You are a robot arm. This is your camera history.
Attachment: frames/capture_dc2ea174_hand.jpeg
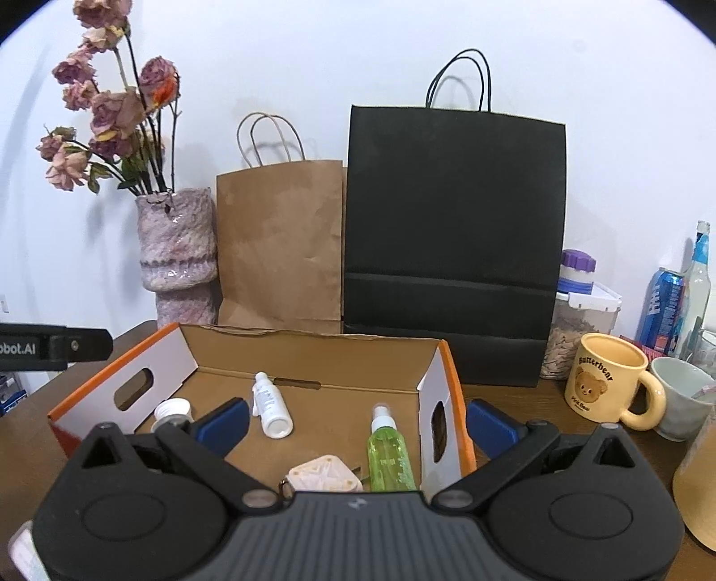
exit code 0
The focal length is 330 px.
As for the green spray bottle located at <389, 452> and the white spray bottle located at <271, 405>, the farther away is the white spray bottle.
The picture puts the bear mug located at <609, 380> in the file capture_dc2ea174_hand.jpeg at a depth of 285 millimetres.
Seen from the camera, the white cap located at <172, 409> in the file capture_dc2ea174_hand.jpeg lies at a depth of 300 millimetres.
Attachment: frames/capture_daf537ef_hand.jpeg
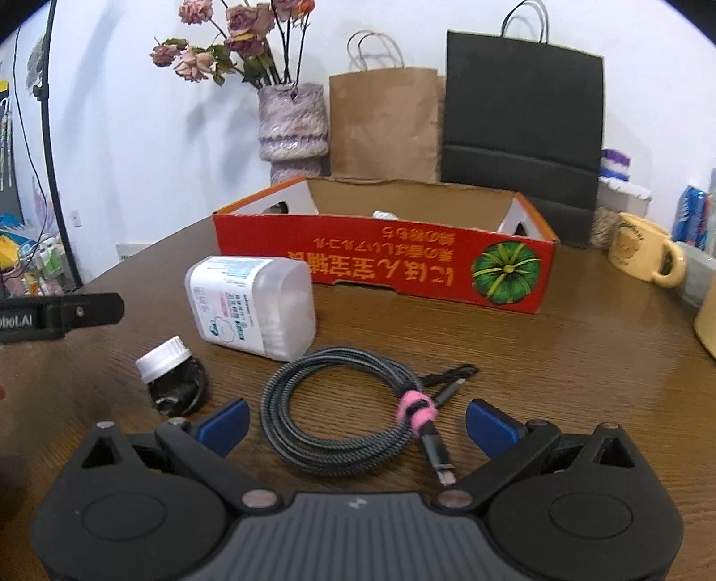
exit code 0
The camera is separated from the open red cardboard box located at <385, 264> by 291 millimetres.
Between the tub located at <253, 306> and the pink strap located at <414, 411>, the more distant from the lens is the tub.
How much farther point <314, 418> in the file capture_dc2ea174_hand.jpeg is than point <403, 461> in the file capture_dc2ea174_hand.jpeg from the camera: 91 millimetres.
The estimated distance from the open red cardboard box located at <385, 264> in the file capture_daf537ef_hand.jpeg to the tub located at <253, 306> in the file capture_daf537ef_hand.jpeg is 134 millimetres.
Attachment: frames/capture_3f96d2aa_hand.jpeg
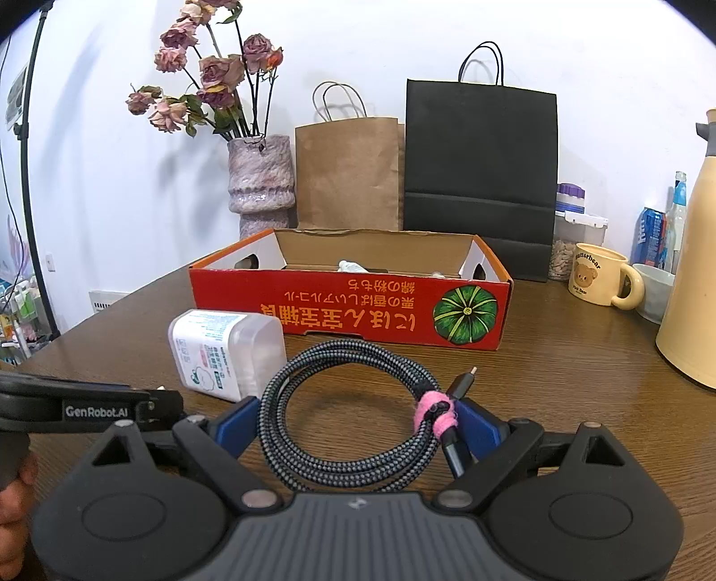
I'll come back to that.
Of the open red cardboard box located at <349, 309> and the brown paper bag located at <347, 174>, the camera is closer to the open red cardboard box.
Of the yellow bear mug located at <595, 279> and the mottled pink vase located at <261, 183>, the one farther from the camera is the mottled pink vase.
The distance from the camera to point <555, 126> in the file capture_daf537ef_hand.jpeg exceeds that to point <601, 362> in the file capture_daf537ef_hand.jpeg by 154 millimetres.
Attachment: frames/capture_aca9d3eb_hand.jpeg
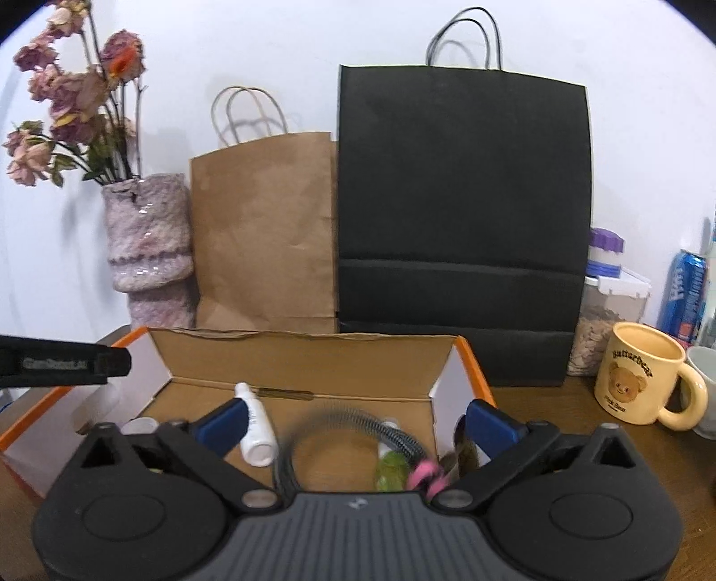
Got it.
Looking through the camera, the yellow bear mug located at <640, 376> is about 231 millimetres away.
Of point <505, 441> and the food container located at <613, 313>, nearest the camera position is point <505, 441>.
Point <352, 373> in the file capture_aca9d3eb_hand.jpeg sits 311 millimetres from the camera.
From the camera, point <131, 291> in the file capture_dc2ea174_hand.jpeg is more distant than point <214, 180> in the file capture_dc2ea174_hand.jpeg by 122 millimetres.
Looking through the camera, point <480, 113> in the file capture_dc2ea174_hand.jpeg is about 301 millimetres away.
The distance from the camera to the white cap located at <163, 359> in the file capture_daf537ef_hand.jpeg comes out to 191 millimetres.
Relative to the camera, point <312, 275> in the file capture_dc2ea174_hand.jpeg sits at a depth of 443 millimetres.
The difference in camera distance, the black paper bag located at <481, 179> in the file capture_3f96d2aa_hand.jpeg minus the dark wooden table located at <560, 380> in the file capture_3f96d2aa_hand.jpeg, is 215 millimetres.
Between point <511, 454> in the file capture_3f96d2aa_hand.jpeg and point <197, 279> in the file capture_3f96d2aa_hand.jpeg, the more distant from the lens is point <197, 279> in the file capture_3f96d2aa_hand.jpeg.
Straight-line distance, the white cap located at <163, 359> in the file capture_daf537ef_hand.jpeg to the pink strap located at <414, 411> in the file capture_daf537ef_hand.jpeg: 161 millimetres.
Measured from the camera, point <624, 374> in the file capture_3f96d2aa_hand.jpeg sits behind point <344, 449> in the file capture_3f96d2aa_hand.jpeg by 54 millimetres.
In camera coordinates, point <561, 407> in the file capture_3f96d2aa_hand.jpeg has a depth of 226 millimetres.
